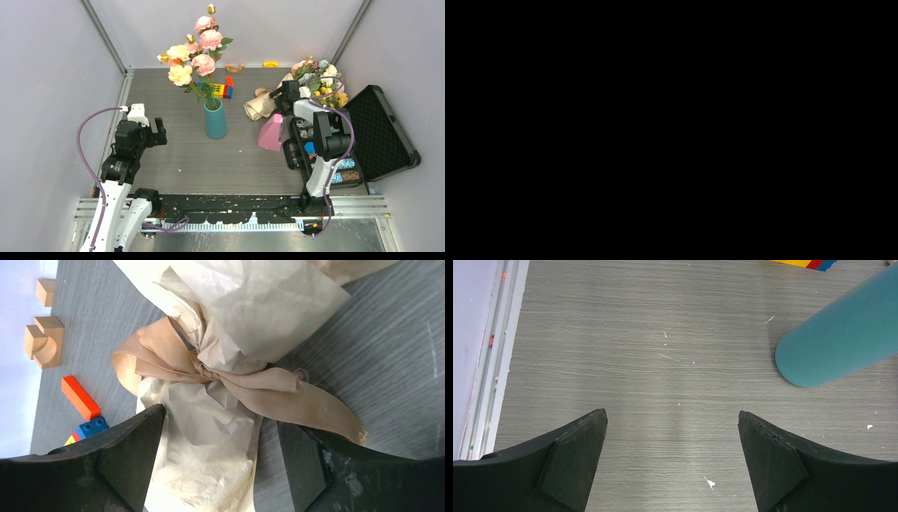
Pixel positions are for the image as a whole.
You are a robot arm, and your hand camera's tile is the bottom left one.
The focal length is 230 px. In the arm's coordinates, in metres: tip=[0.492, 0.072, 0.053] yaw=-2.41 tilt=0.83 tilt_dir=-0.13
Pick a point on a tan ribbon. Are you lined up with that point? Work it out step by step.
Tan ribbon: pixel (273, 394)
Spot straight below the gripper: (219, 412)
Gap right in the image ≈ 0.039 m
Gap up in the image ≈ 0.021 m
Image right, in the arm's axes = (cos(yaw), sin(yaw)) = (cos(-2.41), sin(-2.41)) = (-0.744, -0.668)
Image up, in the arm's axes = (-sin(yaw), cos(yaw)) = (0.668, -0.744)
Move = gap right · image right + gap up · image up = 0.039 · (-0.744, -0.668) + 0.021 · (0.668, -0.744) = (-0.015, -0.042) m
Goal = tip + move = (0.492, 0.072) + (-0.015, -0.042) = (0.477, 0.030) m
Distance to move = √((-0.015)² + (-0.042)²) = 0.045 m
Lined up (within 0.02 m)? 0.045 ≥ 0.02, so no
